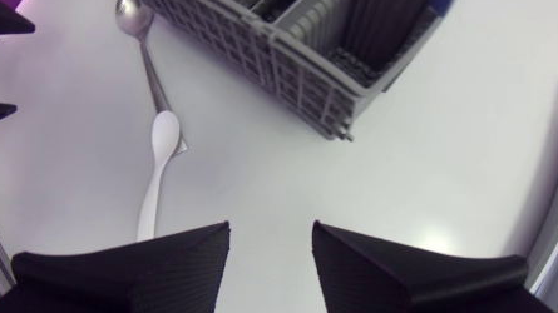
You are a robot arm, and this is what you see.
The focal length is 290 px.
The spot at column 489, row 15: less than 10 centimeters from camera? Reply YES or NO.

NO

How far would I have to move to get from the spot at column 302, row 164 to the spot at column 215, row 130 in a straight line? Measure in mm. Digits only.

78

